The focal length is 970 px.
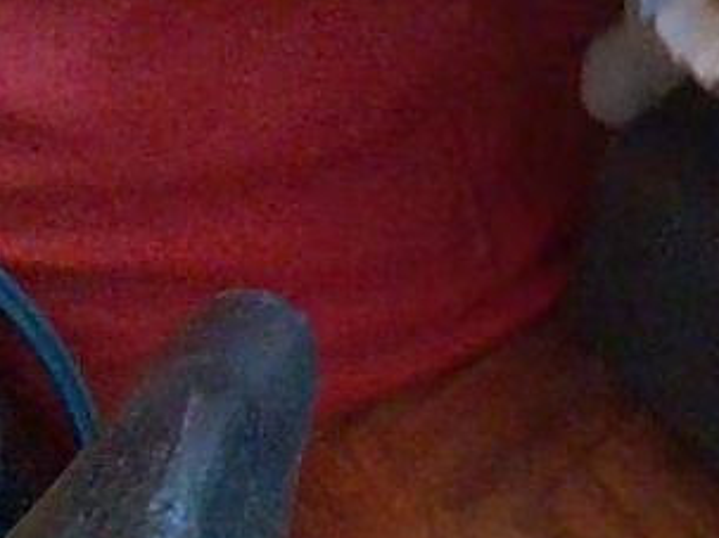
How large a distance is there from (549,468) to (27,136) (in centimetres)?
38.3

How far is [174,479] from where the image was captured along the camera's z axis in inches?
2.68

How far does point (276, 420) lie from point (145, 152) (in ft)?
1.050

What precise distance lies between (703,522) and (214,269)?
349 millimetres

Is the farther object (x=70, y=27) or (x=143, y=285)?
(x=143, y=285)

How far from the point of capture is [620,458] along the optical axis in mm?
597

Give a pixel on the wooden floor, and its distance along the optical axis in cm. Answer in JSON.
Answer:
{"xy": [516, 515], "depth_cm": 58.6}

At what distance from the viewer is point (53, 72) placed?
1.128 ft

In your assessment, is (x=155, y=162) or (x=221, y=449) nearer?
(x=221, y=449)

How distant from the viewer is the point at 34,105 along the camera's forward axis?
0.351m

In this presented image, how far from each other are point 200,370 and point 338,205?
0.386 metres

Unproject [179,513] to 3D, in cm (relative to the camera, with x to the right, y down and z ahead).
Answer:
(-1.2, 1.7, 6.6)

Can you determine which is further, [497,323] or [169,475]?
[497,323]

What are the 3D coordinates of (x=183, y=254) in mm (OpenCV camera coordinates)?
(-77, -6, 437)

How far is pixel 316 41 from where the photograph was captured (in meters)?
0.391

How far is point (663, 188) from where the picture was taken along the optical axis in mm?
424

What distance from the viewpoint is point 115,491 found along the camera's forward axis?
6.8 cm

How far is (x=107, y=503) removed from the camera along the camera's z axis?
0.219 feet
